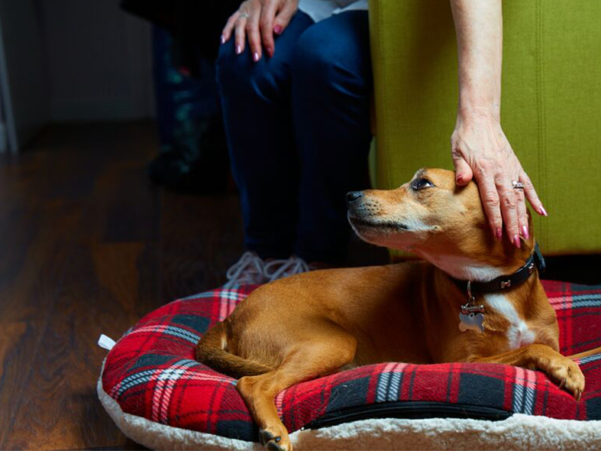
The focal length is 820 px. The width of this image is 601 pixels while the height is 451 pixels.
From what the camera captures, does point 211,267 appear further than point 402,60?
Yes

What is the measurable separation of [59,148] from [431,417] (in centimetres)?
340

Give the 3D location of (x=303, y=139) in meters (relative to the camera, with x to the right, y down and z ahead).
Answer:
(0.01, -0.20, 1.90)

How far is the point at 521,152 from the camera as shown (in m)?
1.75

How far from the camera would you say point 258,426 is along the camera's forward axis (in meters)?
1.27

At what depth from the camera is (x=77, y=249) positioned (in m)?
2.67

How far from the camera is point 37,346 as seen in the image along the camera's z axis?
192 cm

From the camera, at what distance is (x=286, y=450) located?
123 centimetres

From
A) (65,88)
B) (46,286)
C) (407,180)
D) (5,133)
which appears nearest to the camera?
(407,180)

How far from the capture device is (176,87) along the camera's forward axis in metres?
3.62

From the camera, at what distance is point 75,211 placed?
3.12m

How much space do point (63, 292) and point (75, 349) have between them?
1.37 feet

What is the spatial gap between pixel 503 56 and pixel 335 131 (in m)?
0.40

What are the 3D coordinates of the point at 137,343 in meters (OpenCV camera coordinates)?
(-0.31, 0.22, 1.56)

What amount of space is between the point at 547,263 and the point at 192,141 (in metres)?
1.64

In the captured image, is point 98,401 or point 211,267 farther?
point 211,267

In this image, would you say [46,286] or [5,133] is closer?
[46,286]

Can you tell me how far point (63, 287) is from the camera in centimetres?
232

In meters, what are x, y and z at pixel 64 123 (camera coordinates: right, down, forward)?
(-1.43, -0.62, 4.99)

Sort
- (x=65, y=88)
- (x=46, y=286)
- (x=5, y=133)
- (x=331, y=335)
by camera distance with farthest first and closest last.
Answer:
1. (x=65, y=88)
2. (x=5, y=133)
3. (x=46, y=286)
4. (x=331, y=335)

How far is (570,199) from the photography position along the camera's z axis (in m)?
1.79

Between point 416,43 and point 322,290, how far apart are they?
550mm

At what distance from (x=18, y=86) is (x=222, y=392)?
3382 millimetres
